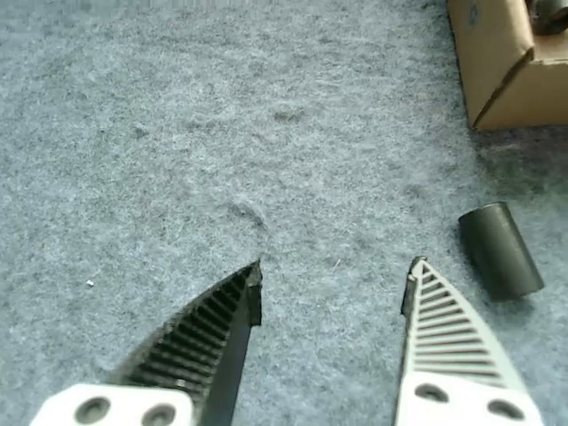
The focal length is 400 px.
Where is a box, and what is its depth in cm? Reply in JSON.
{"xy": [501, 66], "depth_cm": 13.4}
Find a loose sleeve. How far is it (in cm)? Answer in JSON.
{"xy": [500, 250], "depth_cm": 14.3}
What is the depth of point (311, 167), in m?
0.176
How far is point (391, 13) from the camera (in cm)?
19.2
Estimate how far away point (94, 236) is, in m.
0.181
